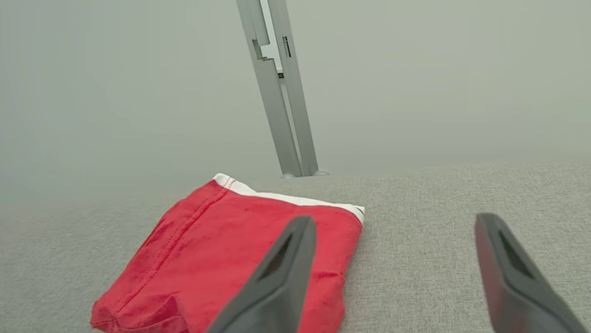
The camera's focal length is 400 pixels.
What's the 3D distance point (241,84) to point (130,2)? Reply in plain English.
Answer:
I'd say 22.5 centimetres.
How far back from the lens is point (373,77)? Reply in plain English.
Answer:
72.7 centimetres.
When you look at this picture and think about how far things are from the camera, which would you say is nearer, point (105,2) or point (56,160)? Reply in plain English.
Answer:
Pretty sure it's point (105,2).
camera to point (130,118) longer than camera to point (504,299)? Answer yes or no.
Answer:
Yes
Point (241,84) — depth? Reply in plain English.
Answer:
The depth is 79.0 centimetres.
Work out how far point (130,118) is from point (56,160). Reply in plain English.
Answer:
It comes to 21.1 centimetres.
